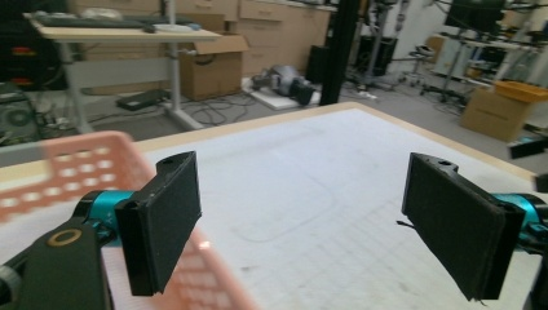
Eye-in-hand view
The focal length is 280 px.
### Given the spot at column 482, row 293 and the spot at column 105, row 119, return the one farther from the camera. Format: JSON
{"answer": "spot at column 105, row 119"}

### Could you check if the spot at column 202, row 273 is closer to the camera than 0.091m? Format: JSON
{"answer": false}

### Can you tell me which is farther away, the spot at column 388, row 215 or the spot at column 468, row 114? Format: JSON
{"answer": "spot at column 468, row 114"}

### Find the depth of the spot at column 274, row 293. Measure in meters. No need to be exact. Format: JSON
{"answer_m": 0.24}

